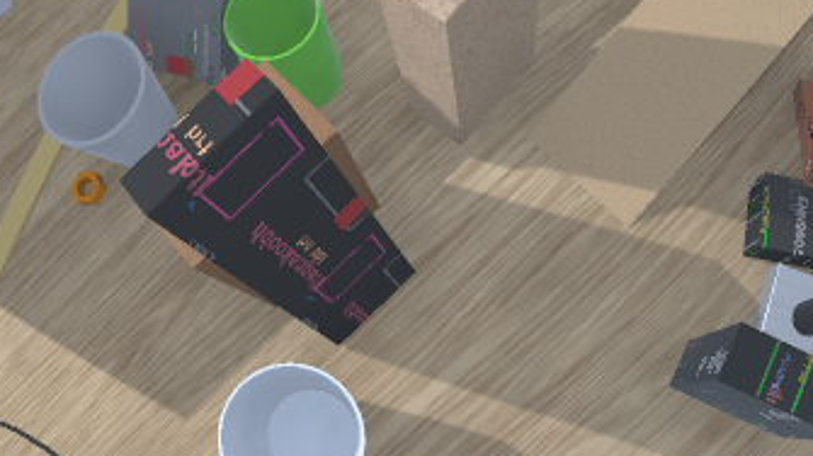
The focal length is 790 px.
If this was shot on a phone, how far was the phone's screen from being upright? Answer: 76°
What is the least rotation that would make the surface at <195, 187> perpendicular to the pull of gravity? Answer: 79°
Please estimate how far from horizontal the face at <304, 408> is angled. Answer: 0°
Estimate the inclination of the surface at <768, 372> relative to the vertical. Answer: 90°
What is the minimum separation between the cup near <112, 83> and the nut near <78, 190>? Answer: 1.4 cm
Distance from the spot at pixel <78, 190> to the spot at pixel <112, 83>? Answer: 7.1 cm
